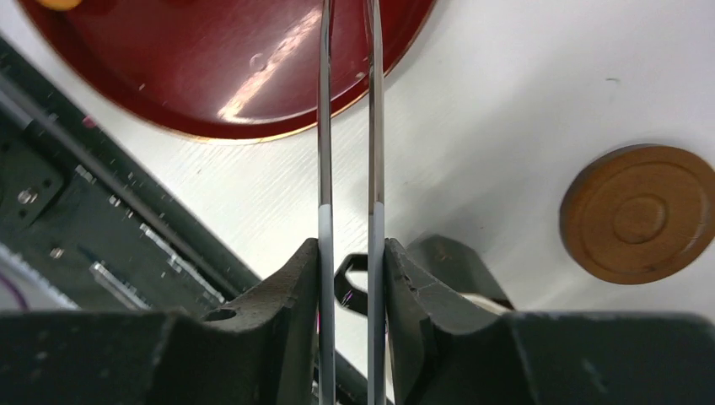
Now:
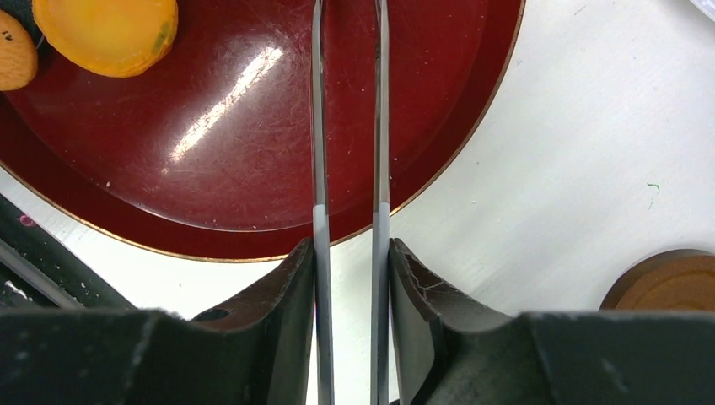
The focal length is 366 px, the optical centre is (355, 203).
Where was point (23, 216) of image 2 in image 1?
[84, 119]
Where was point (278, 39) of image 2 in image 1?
out of view
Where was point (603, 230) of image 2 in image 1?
[563, 125]
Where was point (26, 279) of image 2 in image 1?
[90, 167]
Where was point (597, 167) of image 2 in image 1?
[555, 62]
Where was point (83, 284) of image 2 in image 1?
[129, 173]
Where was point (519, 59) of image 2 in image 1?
out of view
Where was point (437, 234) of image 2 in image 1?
[405, 127]
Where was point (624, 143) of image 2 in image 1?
[581, 38]
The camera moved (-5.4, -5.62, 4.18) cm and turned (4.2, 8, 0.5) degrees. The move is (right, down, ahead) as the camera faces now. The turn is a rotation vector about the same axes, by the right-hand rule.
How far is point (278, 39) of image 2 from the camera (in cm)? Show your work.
Same point in image 1: out of view, so can't triangulate
Depth: about 20.1 cm
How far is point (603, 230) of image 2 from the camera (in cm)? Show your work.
Same point in image 1: (563, 125)
Lens distortion: small
Corrected for the turn = (563, 125) rotated by (-4.2, -8, -0.5) degrees = (497, 155)
Disparity in x = 497 - 603 = -106 px
Pixels from centre = 497 - 355 = 142 px
Depth = (focal length * move right - pixels from centre * move ahead) / disparity = (366 * (-5.4) - 142 * 4.18) / (-106) = (-1976.4 - 593.56) / (-106) = -2569.96 / (-106) = 24.2 cm
